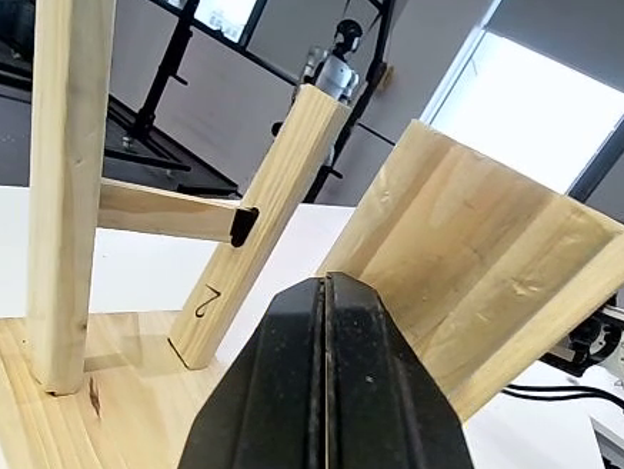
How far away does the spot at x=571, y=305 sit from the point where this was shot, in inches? 3.8
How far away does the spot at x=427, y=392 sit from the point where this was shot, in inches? 2.5
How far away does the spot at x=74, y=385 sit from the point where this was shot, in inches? 9.8
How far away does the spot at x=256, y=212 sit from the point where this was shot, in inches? 11.4
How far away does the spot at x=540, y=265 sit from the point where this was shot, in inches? 3.8
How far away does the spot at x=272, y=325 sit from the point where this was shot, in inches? 3.0
